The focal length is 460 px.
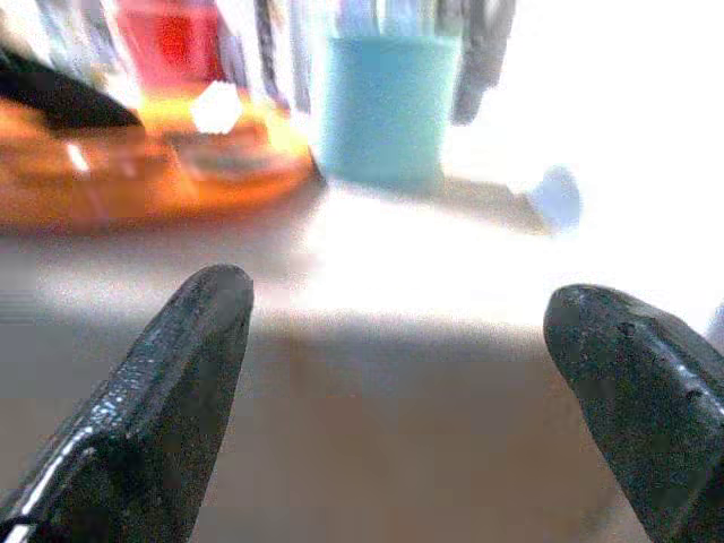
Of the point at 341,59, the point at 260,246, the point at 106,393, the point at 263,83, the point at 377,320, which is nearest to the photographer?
the point at 106,393

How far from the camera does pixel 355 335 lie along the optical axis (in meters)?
0.144

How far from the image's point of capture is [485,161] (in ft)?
1.003

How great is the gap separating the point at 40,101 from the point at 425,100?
0.616 ft

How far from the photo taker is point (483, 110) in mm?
397

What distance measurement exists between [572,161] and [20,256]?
24.9cm

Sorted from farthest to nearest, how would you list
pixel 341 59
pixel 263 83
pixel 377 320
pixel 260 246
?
pixel 263 83
pixel 341 59
pixel 260 246
pixel 377 320

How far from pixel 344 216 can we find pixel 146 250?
86mm

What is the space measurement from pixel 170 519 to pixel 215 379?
0.021 metres

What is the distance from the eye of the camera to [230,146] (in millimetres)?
251

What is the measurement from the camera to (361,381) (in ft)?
0.497

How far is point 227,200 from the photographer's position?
0.637 feet

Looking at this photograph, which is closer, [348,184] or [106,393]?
[106,393]

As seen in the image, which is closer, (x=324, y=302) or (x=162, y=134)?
(x=324, y=302)

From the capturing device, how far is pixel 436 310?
0.484 feet

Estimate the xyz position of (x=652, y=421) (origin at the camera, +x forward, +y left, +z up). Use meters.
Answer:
(0.069, -0.045, -0.024)

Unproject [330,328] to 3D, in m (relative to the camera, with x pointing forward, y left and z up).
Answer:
(0.143, 0.009, -0.020)

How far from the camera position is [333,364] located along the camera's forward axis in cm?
14.8

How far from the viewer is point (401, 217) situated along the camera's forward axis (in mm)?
216

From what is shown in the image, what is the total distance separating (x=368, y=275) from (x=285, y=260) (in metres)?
0.032

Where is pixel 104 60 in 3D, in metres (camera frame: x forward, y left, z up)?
(0.512, 0.288, 0.228)

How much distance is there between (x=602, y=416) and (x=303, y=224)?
0.144 meters

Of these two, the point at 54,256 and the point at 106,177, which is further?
the point at 106,177
